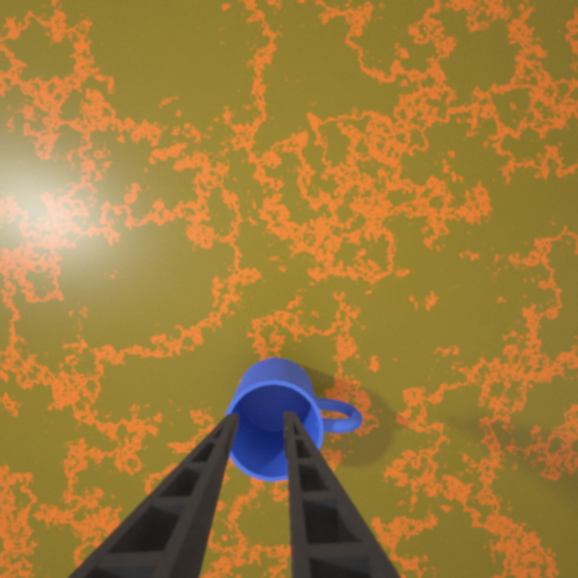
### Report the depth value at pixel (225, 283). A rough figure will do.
I'd say 31 cm.

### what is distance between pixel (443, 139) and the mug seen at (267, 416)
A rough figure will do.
Close to 32 cm.

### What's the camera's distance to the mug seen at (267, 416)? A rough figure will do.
The depth is 31 cm.

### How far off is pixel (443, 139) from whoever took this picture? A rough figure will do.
Pixel (443, 139) sits about 32 cm away.

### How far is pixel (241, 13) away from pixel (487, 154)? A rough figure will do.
Estimated: 28 cm.

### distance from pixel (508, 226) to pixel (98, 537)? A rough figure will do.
Straight line: 50 cm.

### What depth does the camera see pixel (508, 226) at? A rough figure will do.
Depth: 32 cm.

